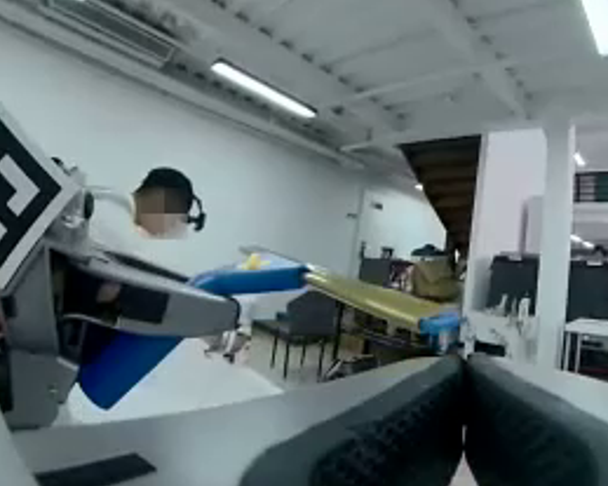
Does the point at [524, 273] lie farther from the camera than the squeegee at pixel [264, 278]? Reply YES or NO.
YES
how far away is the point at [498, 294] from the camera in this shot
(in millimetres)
Maybe 3288 mm.
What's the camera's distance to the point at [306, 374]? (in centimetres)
It's 378.9 cm away.
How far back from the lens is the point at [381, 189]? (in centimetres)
Depth: 580.9 cm.
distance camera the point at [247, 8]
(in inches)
Around 116.8 in.
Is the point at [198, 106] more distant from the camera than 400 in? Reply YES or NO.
NO
